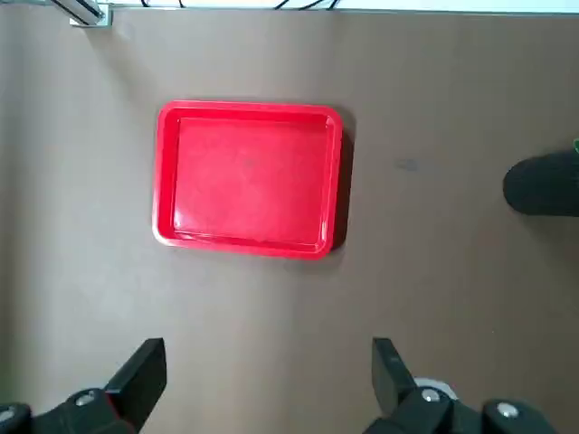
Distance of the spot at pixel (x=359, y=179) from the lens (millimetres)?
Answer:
approx. 621 millimetres
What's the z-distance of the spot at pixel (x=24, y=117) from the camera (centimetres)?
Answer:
approx. 70.3 centimetres
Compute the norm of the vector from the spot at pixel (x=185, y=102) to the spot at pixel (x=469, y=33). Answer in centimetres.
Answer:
approx. 50.2 centimetres
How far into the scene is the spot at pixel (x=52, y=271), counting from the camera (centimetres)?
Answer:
approx. 70.8 centimetres
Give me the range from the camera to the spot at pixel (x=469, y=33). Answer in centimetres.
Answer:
approx. 58.7 centimetres
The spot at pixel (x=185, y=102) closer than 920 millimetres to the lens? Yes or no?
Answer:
yes
